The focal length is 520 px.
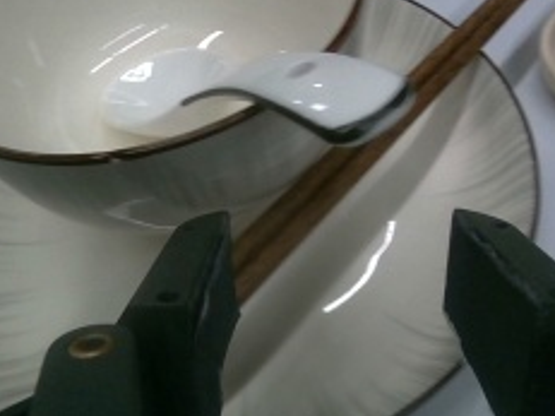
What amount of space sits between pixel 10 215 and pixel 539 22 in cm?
22.0

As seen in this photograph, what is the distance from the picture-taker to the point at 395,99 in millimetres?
82

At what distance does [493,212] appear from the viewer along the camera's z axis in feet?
0.487

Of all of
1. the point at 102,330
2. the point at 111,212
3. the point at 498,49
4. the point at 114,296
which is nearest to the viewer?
the point at 102,330

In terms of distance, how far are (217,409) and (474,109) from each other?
5.13 inches

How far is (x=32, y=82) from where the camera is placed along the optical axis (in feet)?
0.521

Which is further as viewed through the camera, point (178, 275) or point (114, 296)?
point (114, 296)

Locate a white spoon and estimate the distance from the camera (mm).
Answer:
(299, 85), 91 mm

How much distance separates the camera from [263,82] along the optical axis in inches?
3.81

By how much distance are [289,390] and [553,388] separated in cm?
7.8

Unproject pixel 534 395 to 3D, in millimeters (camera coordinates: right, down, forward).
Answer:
(37, 27, 72)

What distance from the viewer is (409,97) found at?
83 mm

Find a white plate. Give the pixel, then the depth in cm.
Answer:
(455,171), 16.7 cm

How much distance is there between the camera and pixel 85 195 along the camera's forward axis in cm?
11.6

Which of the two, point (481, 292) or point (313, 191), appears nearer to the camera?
point (481, 292)

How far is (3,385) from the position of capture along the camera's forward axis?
0.137 metres

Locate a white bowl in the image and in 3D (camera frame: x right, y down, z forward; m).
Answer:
[142,3], at (-0.044, -0.067, 0.175)

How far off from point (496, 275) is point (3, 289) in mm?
143

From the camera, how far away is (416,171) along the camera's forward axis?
173 millimetres

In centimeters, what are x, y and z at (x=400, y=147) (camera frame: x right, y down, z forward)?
(4.2, -2.1, 17.9)
